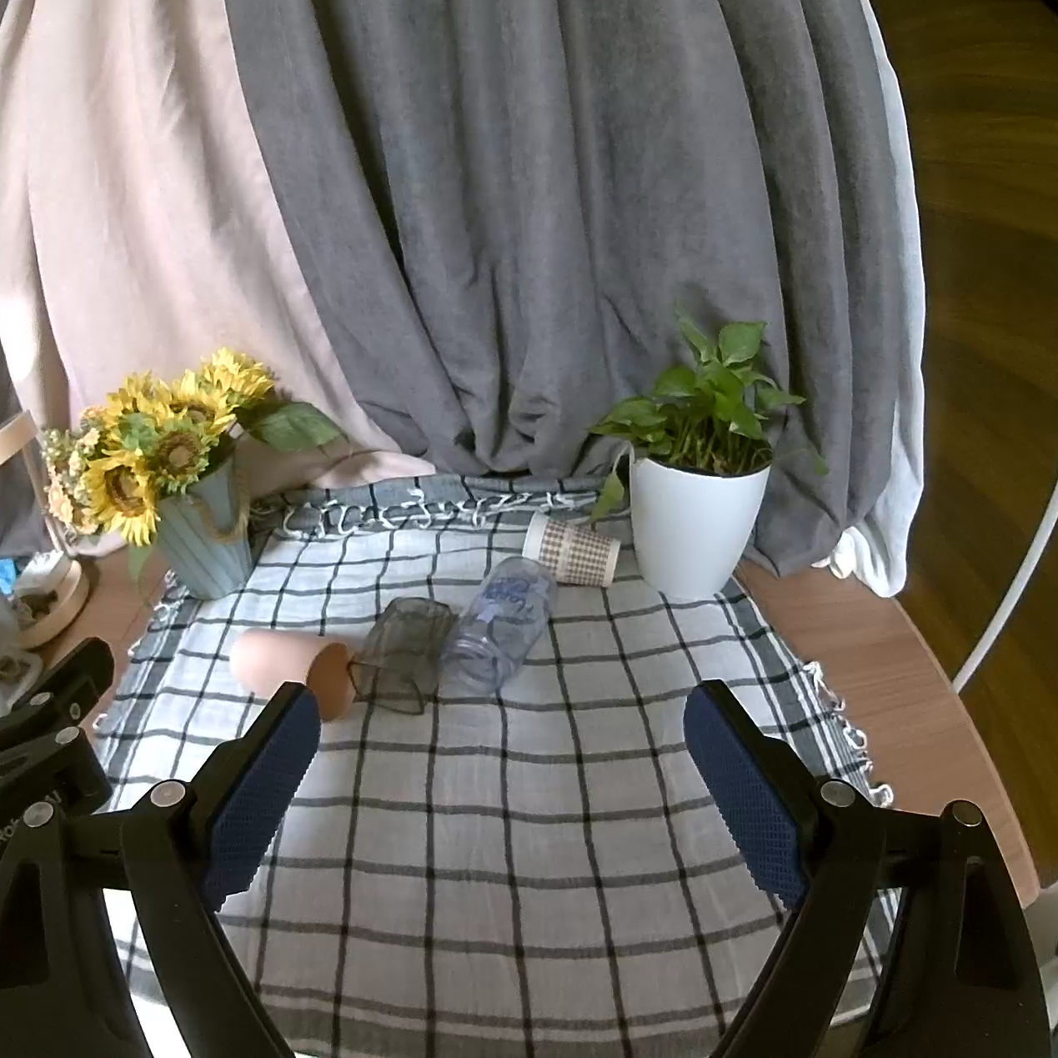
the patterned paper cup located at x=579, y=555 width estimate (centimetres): 6.1
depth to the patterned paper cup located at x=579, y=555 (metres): 0.499
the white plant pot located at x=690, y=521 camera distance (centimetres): 43.6
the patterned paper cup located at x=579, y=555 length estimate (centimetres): 9.2
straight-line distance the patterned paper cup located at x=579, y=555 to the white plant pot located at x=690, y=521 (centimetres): 11.6
